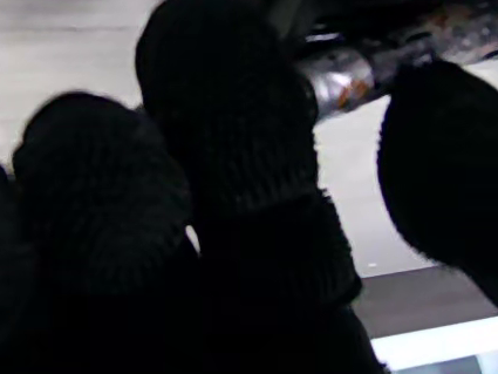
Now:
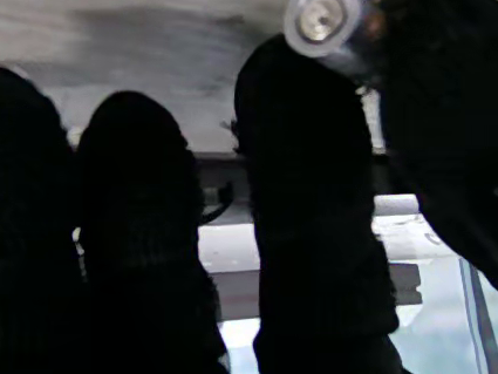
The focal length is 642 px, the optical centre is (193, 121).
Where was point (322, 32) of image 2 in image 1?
moved
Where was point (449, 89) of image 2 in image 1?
moved
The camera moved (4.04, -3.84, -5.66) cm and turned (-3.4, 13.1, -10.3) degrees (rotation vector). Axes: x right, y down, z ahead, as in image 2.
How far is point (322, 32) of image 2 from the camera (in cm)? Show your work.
Same point in image 1: it moved, so can't triangulate
Depth ≈ 8.1 cm
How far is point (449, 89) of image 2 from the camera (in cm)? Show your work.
Same point in image 1: it moved, so can't triangulate
Depth ≈ 7.6 cm
